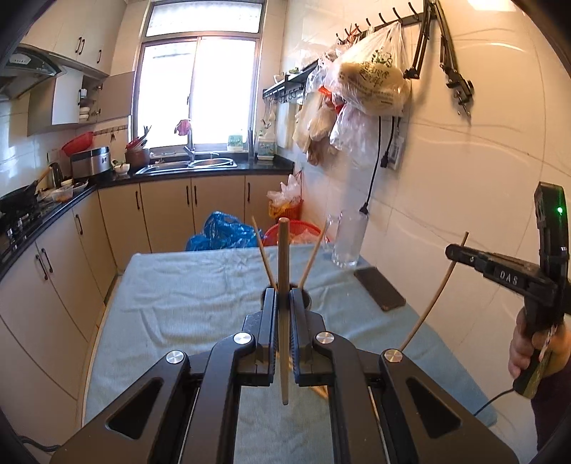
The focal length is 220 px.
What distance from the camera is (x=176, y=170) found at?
1320mm

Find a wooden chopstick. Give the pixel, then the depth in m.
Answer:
(283, 257), 0.113 m

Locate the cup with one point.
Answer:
(307, 298)

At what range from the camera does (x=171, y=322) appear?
372 millimetres

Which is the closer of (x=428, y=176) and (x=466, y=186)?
(x=466, y=186)

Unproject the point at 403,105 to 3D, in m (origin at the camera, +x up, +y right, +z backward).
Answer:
(0.430, 0.392, -0.540)

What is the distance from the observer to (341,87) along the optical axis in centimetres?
54.1

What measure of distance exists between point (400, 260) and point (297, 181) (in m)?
0.947

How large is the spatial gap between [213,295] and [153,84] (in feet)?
6.680

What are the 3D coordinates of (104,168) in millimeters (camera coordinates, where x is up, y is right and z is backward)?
(491, -1271, -1113)

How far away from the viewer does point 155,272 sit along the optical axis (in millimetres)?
498

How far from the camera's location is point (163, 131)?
5.236 ft

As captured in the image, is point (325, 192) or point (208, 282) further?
point (325, 192)

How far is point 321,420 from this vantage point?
0.237 metres

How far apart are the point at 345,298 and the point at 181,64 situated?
7.196 feet

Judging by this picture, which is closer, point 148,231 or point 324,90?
point 324,90

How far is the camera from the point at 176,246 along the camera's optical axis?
148.1 cm

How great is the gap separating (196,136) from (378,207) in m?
1.690

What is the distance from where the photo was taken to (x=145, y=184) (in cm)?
121.7
